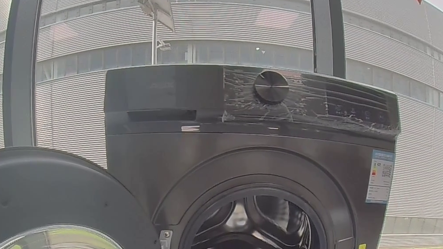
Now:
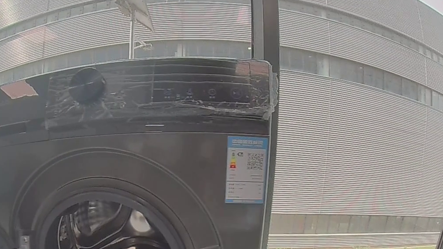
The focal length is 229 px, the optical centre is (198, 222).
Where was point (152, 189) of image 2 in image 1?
[312, 188]
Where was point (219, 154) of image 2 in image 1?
[367, 163]
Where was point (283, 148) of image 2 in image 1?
hidden
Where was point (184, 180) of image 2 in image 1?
[340, 182]
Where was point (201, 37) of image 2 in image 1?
[271, 44]
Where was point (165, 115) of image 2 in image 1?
[335, 127]
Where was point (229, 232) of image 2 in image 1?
[363, 226]
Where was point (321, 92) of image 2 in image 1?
hidden
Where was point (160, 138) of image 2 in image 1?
[328, 145]
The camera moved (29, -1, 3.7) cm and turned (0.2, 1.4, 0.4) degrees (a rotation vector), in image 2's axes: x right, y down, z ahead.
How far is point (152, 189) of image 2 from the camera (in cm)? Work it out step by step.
Match in image 1: (312, 188)
Lens distortion: too large to triangulate
Estimated depth ≈ 38.3 cm
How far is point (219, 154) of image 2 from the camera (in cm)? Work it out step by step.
Match in image 1: (367, 163)
Lens distortion: too large to triangulate
Estimated depth ≈ 35.5 cm
